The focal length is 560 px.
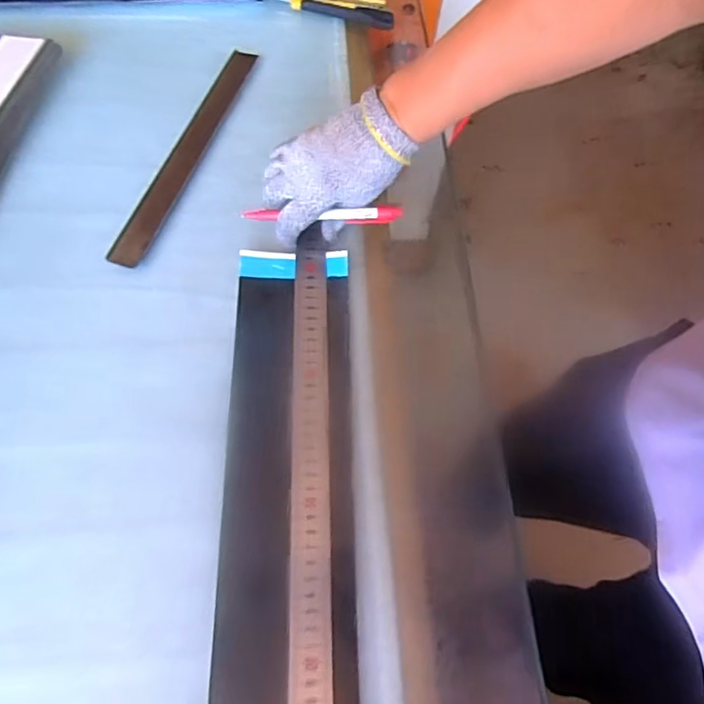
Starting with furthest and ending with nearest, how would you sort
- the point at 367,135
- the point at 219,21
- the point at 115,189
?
the point at 219,21 > the point at 115,189 > the point at 367,135

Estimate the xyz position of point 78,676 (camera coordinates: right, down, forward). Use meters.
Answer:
(-0.175, 0.207, 0.382)

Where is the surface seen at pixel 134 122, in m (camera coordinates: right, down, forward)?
(-0.228, -0.242, 0.584)

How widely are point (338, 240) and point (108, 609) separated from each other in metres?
0.335

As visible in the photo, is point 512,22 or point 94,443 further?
point 94,443

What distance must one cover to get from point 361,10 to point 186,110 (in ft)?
0.771

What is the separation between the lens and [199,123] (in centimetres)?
58.4

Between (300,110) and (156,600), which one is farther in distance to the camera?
(300,110)

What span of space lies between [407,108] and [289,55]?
0.287 metres

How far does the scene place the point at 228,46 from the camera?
62.8 centimetres

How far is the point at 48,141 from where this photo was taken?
0.558m

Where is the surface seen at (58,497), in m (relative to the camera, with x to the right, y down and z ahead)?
(-0.216, 0.106, 0.429)

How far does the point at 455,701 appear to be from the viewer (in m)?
0.379

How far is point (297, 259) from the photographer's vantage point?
0.503m

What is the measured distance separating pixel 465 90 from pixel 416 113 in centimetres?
4.3

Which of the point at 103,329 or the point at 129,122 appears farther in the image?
the point at 129,122

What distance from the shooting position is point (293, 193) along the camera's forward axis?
17.74 inches

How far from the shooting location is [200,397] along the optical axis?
1.530ft

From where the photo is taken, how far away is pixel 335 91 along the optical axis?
607 mm

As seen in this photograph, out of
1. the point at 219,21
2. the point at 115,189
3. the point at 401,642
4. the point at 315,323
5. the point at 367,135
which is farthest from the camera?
the point at 219,21

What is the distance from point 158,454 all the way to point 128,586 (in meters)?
0.093

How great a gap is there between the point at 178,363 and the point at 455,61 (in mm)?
315

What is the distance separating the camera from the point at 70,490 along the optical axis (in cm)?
43.1
